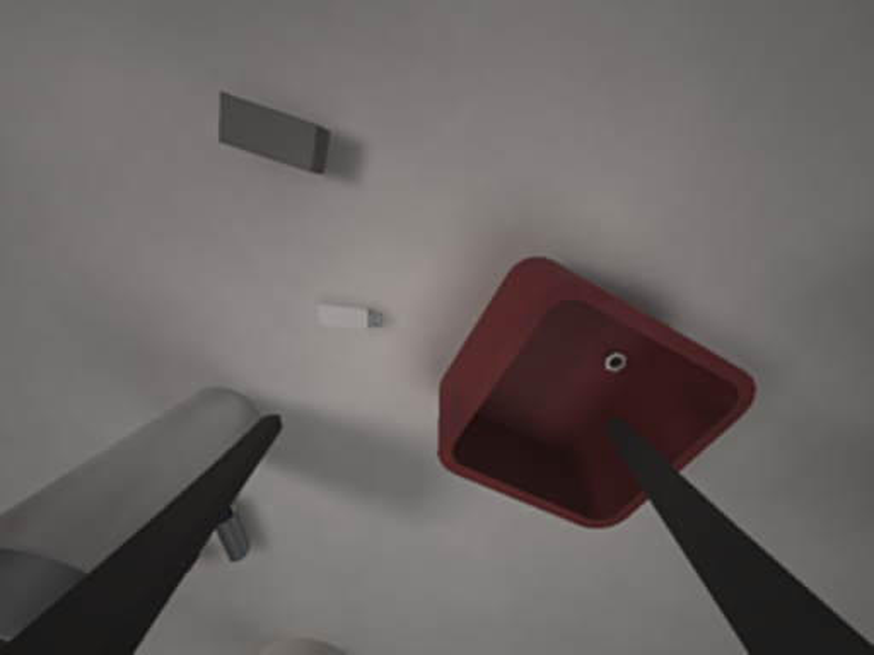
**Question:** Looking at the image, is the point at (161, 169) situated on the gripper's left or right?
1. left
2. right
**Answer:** 1

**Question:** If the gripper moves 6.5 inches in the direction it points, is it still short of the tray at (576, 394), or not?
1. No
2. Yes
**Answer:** 1

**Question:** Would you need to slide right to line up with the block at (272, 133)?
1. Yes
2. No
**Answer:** 2

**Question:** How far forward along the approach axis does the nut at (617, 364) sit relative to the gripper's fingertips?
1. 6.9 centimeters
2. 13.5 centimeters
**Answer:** 1

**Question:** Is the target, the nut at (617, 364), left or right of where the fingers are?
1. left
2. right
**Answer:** 2

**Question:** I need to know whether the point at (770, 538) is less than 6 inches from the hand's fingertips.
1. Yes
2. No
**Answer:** 2

